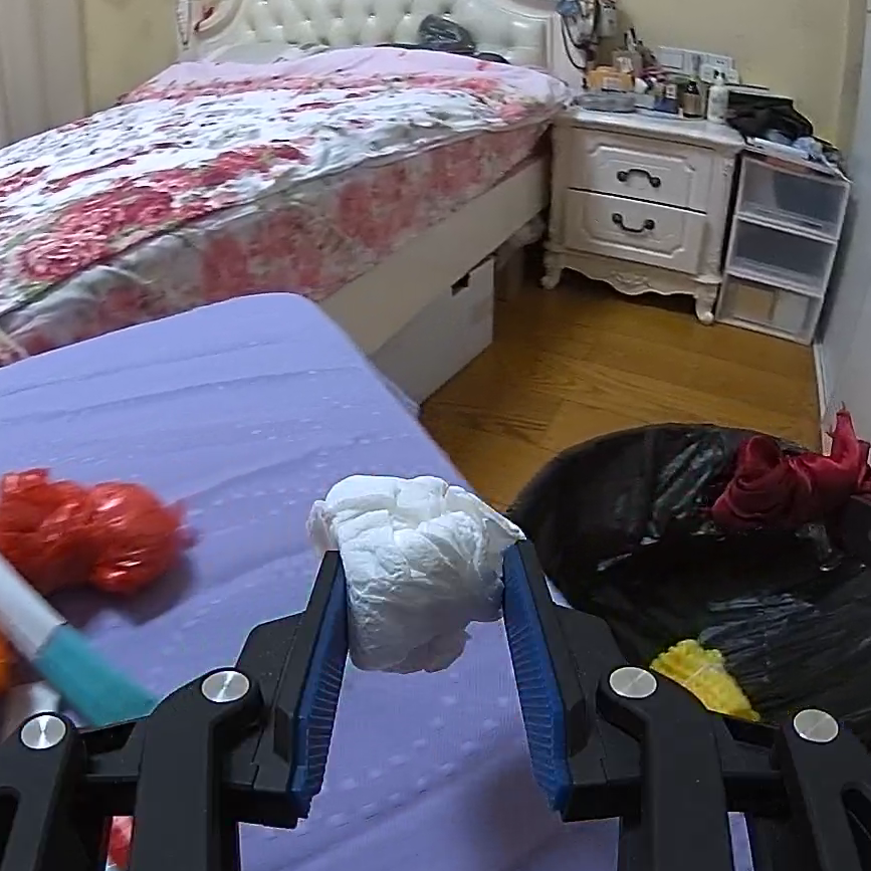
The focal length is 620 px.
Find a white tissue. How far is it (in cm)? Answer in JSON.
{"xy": [420, 546], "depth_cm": 11.7}
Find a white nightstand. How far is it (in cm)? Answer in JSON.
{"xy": [638, 183], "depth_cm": 154.7}
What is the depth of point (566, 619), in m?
0.091
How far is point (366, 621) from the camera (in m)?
0.110
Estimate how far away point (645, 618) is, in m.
0.385
